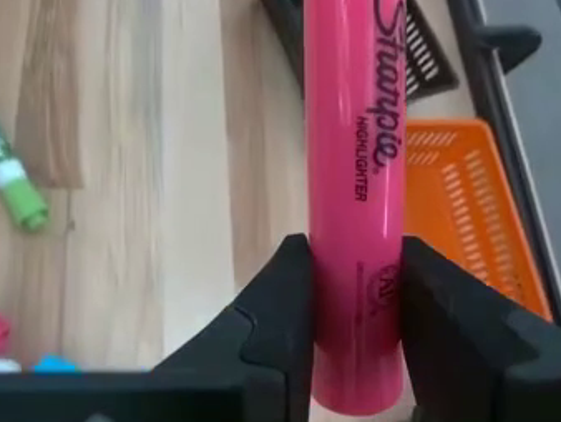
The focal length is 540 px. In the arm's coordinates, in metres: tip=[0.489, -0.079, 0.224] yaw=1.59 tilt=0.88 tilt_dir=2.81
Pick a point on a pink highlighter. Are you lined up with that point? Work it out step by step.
Pink highlighter: at (354, 77)
Spot straight below the gripper: (354, 253)
Error right in the image ≈ -0.016 m
Error up in the image ≈ 0.019 m
Image right, in the arm's axes = (cos(yaw), sin(yaw)) = (cos(1.59), sin(1.59)) = (-0.019, 1.000)
Image up, in the arm's axes = (-sin(yaw), cos(yaw)) = (-1.000, -0.019)
Move = error right × image right + error up × image up = -0.016 × (-0.019, 1.000) + 0.019 × (-1.000, -0.019) = (-0.019, -0.016) m
Target = tip + move = (0.489, -0.079) + (-0.019, -0.016) = (0.470, -0.095) m
Distance to move = √((-0.019)² + (-0.016)²) = 0.025 m
Lined up (within 0.02 m)? 0.025 ≥ 0.02, so no
